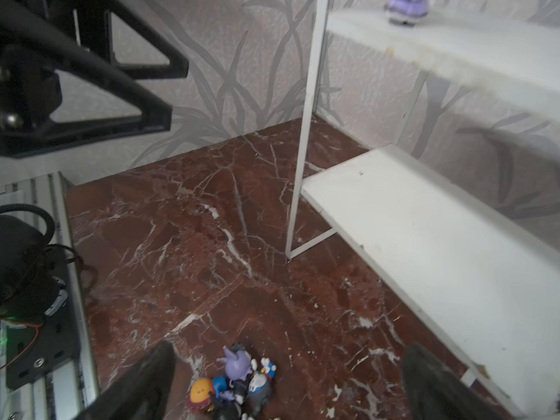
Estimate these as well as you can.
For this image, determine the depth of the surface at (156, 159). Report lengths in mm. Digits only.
672

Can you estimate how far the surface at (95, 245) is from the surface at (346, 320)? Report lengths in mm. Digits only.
446

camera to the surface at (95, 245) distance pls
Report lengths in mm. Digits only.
438

